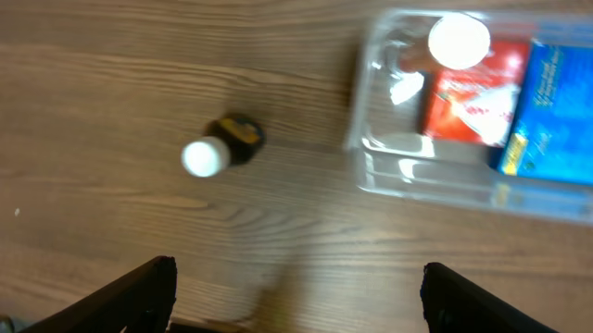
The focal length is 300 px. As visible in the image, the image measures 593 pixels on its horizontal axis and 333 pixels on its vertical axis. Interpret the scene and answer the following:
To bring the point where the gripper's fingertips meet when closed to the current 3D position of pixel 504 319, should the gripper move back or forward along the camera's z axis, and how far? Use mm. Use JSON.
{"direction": "back", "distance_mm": 35}

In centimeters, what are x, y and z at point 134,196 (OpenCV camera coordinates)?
(-21.0, 3.8, 38.5)

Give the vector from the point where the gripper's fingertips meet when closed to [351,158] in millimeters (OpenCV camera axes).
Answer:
(60, -43, 234)

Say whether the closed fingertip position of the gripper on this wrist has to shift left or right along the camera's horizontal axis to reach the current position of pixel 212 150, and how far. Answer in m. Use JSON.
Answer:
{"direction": "left", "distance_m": 0.064}

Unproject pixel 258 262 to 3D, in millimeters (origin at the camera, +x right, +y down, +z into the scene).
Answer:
(-51, 122, 387)

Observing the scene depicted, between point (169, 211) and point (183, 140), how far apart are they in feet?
0.325

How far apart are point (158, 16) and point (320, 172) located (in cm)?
24.0

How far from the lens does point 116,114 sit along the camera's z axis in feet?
1.168

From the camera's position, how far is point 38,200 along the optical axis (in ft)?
1.349

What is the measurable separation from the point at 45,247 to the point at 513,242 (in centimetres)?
61.7

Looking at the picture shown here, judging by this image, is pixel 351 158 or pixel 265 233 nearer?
pixel 351 158

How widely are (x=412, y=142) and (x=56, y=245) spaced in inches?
19.75

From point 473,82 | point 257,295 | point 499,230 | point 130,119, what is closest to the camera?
point 473,82

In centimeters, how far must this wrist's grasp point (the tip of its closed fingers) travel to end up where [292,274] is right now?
30.7

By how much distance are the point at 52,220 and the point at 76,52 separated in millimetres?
239

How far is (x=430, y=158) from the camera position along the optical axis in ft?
1.038

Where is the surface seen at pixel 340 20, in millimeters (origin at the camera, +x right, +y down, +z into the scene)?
(42, -143, 291)

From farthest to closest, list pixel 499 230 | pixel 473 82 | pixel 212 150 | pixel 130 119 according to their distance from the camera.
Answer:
pixel 130 119, pixel 499 230, pixel 473 82, pixel 212 150

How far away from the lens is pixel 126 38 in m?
0.328

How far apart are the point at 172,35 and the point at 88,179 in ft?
0.726

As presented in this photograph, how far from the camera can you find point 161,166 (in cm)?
36.7

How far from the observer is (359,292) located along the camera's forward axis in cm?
37.8

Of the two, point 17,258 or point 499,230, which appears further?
point 17,258

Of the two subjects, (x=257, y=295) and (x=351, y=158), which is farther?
(x=257, y=295)

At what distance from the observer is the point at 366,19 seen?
11.32 inches

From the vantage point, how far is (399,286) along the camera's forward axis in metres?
0.367

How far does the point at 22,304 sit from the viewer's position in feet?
1.566
